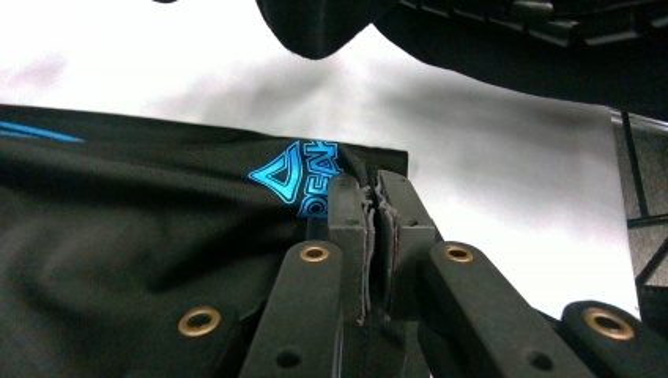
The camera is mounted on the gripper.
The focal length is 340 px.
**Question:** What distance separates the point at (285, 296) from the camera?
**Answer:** The z-distance from the camera to the point at (285, 296) is 2.4 inches.

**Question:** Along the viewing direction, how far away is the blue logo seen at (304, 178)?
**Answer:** From where the picture was taken, the blue logo seen at (304, 178) is about 5.8 inches away.

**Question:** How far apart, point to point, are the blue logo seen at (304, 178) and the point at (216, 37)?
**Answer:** A straight line from the blue logo seen at (304, 178) to the point at (216, 37) would be 5.0 inches long.

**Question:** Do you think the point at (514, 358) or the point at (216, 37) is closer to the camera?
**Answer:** Between the point at (514, 358) and the point at (216, 37), the one more in the foreground is the point at (514, 358).

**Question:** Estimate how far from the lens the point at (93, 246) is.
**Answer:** Along the camera's viewing axis, the point at (93, 246) is 5.2 inches out.

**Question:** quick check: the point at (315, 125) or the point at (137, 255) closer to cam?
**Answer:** Of the point at (315, 125) and the point at (137, 255), nearest the camera position is the point at (137, 255).

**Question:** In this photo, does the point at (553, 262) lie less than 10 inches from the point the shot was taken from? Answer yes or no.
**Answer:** yes

